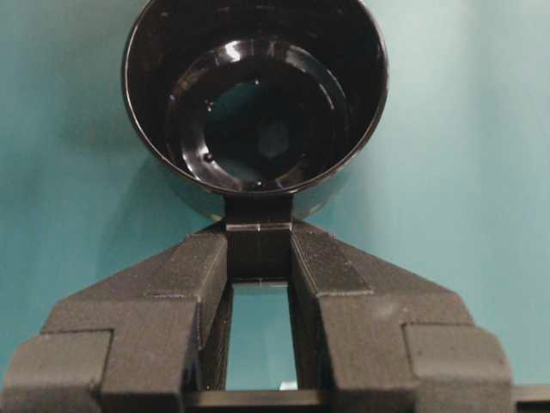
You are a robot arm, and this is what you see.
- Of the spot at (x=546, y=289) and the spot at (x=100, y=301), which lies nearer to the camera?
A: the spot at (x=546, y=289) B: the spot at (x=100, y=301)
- B: the spot at (x=100, y=301)
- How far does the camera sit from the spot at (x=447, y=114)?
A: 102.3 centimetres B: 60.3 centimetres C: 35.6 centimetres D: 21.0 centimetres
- D: 21.0 centimetres
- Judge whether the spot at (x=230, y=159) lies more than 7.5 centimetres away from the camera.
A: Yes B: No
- A: Yes
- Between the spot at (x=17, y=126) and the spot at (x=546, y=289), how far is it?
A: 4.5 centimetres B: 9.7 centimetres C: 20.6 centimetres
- C: 20.6 centimetres
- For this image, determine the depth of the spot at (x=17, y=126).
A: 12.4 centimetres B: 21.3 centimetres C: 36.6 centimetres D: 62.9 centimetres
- B: 21.3 centimetres
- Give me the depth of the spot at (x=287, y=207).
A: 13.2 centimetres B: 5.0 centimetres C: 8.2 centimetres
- A: 13.2 centimetres
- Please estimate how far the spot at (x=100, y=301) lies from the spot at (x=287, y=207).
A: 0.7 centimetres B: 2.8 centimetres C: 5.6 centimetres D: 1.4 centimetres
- C: 5.6 centimetres
